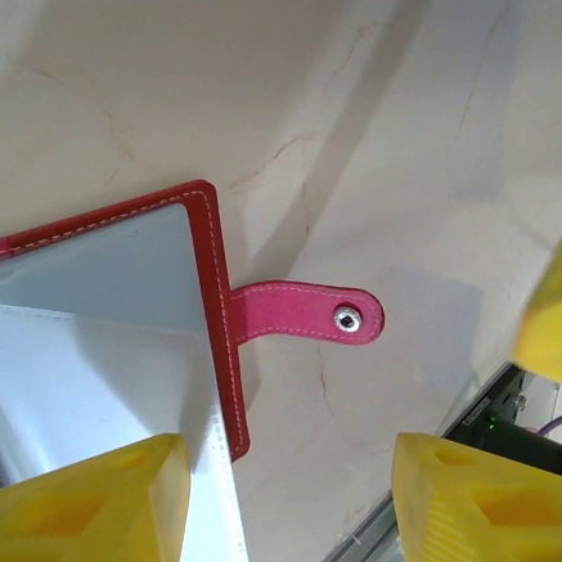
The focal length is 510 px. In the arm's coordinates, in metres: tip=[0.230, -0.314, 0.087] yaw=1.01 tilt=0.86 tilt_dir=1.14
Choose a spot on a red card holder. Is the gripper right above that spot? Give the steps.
Red card holder: at (295, 309)
Where the gripper would land: (115, 356)
Gap right in the image ≈ 0.063 m
Gap up in the image ≈ -0.006 m (as if seen from straight overhead; perspective puts the point's pixel above the landing spot)
Image right, in the arm's axes = (cos(yaw), sin(yaw)) = (cos(1.01), sin(1.01)) = (0.532, 0.847)
Image up, in the arm's axes = (-sin(yaw), cos(yaw)) = (-0.847, 0.532)
Move = gap right · image right + gap up · image up = 0.063 · (0.532, 0.847) + (-0.006) · (-0.847, 0.532) = (0.039, 0.050) m
Target = tip + move = (0.230, -0.314) + (0.039, 0.050) = (0.269, -0.264) m
Distance to move = √(0.039² + 0.050²) = 0.063 m
Lined up (within 0.02 m)? 0.063 ≥ 0.02, so no
